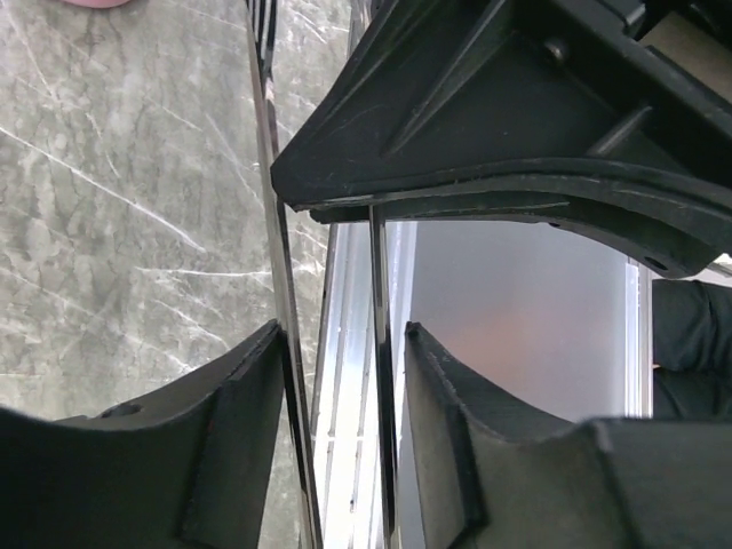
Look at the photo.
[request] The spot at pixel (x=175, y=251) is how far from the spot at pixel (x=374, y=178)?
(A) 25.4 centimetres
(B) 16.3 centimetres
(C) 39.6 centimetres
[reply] A
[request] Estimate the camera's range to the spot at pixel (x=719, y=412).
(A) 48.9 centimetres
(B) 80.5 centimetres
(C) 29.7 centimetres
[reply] B
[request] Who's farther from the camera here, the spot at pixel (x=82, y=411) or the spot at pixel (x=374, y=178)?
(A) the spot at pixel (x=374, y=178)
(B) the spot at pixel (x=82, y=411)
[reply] B
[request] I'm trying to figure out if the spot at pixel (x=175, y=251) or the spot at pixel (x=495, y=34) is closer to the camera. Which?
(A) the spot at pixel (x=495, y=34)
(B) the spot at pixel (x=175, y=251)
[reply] A
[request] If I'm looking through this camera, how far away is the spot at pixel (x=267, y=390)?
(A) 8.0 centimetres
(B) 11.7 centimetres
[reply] B
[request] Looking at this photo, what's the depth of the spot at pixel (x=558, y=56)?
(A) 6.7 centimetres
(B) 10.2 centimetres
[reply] B
